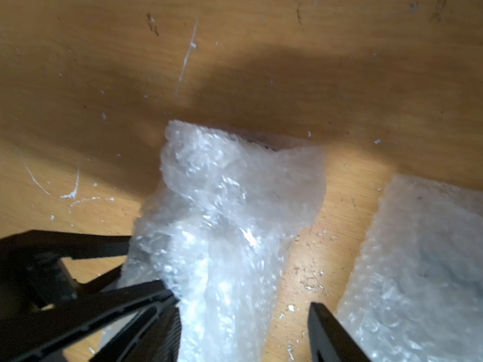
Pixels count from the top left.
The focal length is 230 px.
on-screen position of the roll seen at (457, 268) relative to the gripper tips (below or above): above
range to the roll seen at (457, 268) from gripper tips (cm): 8.8
